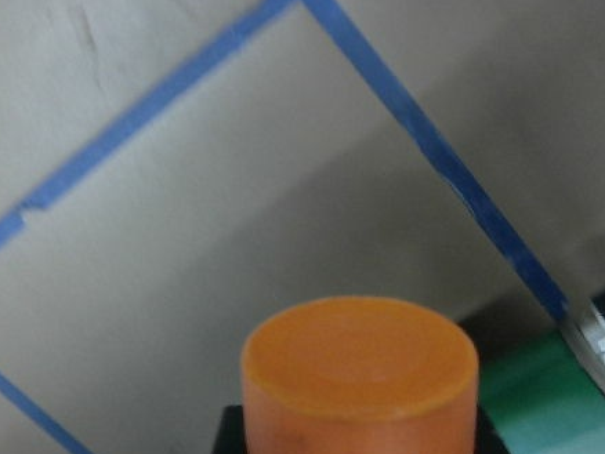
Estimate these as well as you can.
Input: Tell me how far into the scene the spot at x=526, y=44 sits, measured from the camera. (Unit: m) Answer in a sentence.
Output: The z-distance from the camera to the spot at x=526, y=44 is 0.234m.
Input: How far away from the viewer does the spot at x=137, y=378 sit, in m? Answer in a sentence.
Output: The distance between the camera and the spot at x=137, y=378 comes out to 0.314m.
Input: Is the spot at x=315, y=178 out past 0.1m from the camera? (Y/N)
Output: Y.
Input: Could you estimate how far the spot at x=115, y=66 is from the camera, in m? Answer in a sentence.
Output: From where the picture was taken, the spot at x=115, y=66 is about 0.250m away.
